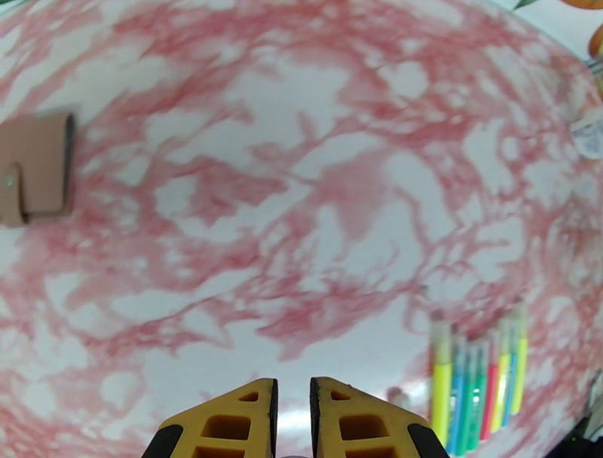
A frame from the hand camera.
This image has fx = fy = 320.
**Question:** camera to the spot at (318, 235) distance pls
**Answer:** The spot at (318, 235) lies at roughly 217 mm from the camera.

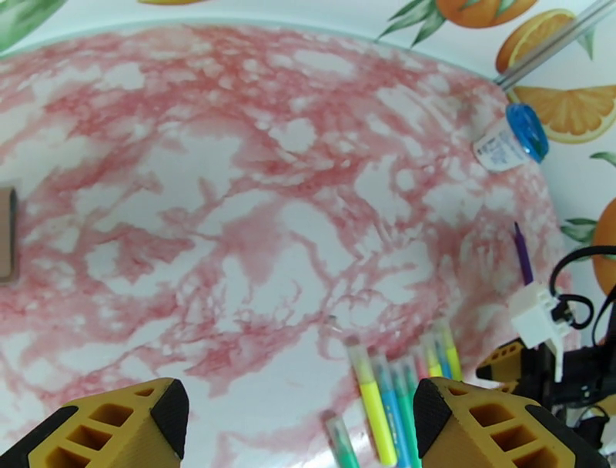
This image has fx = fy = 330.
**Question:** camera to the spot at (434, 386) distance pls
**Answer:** The spot at (434, 386) lies at roughly 81 mm from the camera.

